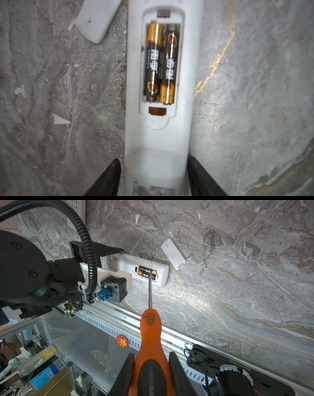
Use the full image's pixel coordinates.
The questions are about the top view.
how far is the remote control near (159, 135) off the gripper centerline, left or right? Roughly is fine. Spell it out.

right: five millimetres

